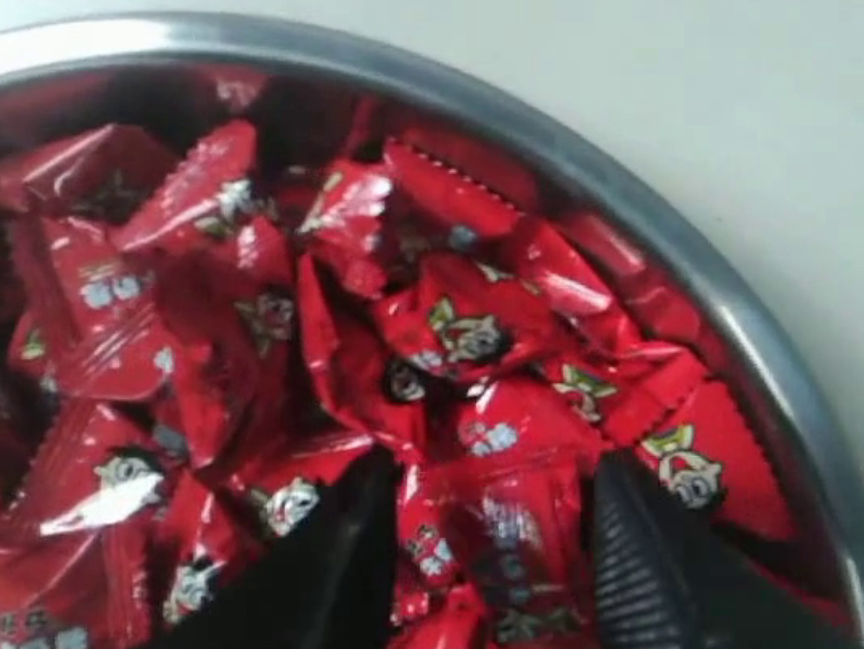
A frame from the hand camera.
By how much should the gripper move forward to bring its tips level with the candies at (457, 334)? About 0.021 metres.
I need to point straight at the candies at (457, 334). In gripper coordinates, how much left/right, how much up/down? Left by 0.006 metres and up by 0.020 metres.
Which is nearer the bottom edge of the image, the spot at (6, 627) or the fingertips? The spot at (6, 627).
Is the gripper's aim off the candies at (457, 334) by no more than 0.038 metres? Yes.
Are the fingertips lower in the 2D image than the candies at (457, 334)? Yes.
